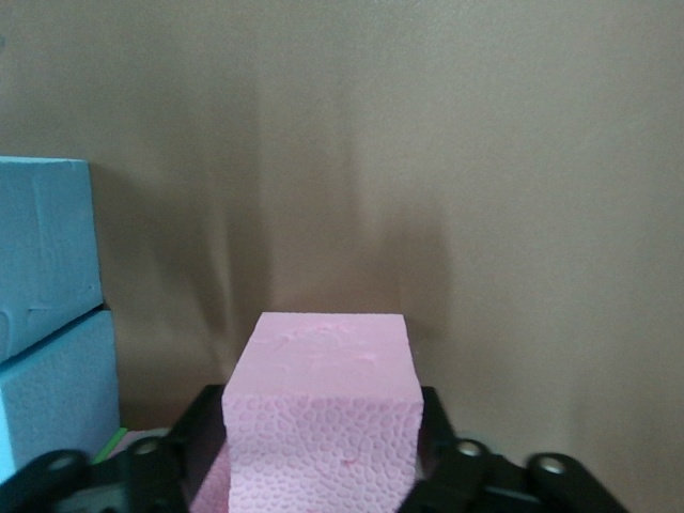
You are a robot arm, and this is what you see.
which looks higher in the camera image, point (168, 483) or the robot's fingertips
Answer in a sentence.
The robot's fingertips are higher in the camera image.
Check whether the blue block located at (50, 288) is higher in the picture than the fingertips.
Yes.
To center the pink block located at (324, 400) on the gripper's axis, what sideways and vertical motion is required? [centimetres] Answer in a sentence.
To aim the arm at the pink block located at (324, 400), jog it 0.4 cm right and 2.6 cm up.
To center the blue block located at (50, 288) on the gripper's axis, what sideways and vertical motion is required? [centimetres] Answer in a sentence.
To aim the arm at the blue block located at (50, 288), jog it 9.4 cm left and 5.4 cm up.
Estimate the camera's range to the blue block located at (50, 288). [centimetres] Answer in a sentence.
The depth at the blue block located at (50, 288) is 14.5 cm.
